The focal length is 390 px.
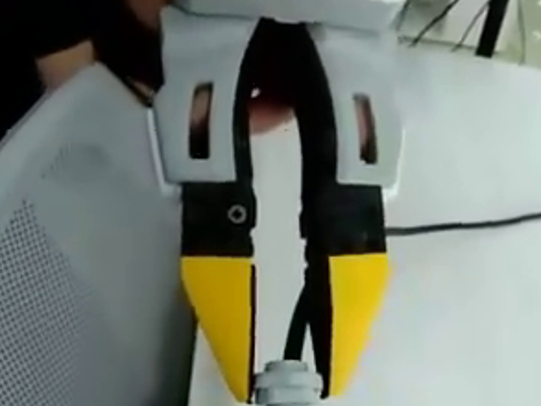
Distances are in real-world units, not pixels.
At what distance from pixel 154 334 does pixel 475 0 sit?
200.4 centimetres

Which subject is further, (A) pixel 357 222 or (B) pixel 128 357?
(B) pixel 128 357

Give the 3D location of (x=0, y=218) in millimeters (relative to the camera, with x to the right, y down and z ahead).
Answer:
(-162, 6, 195)

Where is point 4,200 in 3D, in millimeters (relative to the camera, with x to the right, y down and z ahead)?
(-161, -5, 198)

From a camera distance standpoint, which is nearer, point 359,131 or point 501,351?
point 359,131

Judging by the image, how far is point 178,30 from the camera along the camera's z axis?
121mm

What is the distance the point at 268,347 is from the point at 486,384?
17.1 cm

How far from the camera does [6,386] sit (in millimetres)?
177

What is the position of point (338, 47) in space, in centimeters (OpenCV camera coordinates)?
(2.4, -5.5, 12.9)

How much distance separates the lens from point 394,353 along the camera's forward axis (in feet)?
0.861

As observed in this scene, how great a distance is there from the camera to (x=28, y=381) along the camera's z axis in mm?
191

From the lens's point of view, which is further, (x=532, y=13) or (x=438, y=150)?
(x=532, y=13)

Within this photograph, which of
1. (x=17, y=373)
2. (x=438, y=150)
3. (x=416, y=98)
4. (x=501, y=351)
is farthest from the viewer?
(x=416, y=98)

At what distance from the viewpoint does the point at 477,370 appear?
247 mm

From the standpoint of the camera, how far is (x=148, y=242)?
294mm

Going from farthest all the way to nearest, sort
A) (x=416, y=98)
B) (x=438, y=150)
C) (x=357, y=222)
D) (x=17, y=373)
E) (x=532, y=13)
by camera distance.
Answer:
(x=532, y=13) → (x=416, y=98) → (x=438, y=150) → (x=17, y=373) → (x=357, y=222)

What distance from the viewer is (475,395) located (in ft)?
0.774

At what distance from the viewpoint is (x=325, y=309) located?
118 mm

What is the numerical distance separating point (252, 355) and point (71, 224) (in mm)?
184

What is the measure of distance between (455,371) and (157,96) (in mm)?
269

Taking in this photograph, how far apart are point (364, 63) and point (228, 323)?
9.8 cm

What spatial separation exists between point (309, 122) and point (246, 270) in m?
0.059

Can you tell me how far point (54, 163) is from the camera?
22.9cm
